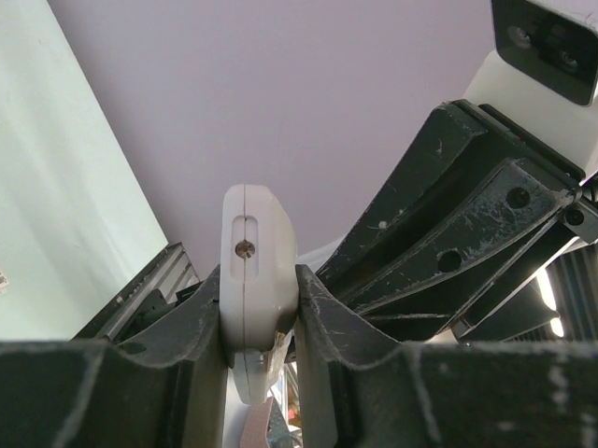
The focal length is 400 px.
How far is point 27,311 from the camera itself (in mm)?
356

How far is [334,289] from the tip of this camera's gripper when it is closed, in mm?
39

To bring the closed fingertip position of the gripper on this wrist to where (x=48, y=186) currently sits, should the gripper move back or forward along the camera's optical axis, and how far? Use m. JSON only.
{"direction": "forward", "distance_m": 0.310}

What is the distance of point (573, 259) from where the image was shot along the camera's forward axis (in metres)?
3.245

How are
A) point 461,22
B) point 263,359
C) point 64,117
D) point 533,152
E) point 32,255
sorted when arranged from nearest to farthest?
point 263,359 < point 533,152 < point 32,255 < point 64,117 < point 461,22

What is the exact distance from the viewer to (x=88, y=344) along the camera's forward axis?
0.119 ft

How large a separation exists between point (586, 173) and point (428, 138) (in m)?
0.056

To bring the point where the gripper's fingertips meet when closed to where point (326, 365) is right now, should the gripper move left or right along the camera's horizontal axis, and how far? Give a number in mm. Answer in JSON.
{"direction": "right", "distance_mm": 17}

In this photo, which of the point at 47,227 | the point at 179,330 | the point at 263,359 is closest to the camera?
the point at 179,330

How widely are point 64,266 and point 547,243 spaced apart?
1.483 feet

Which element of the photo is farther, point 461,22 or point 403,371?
point 461,22

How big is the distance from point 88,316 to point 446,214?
0.421 metres

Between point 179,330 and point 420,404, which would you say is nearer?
point 420,404

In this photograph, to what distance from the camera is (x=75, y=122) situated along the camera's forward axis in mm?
584

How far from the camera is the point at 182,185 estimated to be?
775mm

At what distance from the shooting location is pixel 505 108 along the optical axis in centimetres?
16.6

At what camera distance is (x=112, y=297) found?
0.508 metres

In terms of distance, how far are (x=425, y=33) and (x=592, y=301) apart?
129.77 inches

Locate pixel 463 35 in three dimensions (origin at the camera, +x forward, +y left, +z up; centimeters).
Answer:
(74.6, -29.6, 34.1)

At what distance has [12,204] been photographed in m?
0.389

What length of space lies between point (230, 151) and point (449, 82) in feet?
1.414

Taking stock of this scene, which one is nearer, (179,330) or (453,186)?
(179,330)

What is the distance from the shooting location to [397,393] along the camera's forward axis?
0.041 metres

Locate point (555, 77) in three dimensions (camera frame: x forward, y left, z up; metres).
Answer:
(0.146, -0.089, 0.051)

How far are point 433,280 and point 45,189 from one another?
0.460m

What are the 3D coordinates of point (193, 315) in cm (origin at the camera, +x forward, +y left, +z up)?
(9.3, 2.5, -2.2)

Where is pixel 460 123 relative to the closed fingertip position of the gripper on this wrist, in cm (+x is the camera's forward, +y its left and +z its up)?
(1.0, -7.5, 5.8)
